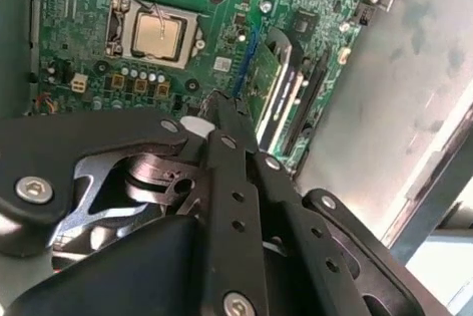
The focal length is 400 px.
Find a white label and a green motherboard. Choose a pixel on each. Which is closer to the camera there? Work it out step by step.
White label: at (222, 63), depth ≈ 32.5 cm
Green motherboard: at (120, 13), depth ≈ 29.4 cm
Compare the depths: 29.4 < 32.5
Closer: green motherboard
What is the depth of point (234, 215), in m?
0.09
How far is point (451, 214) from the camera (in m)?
0.46
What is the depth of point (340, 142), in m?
0.33
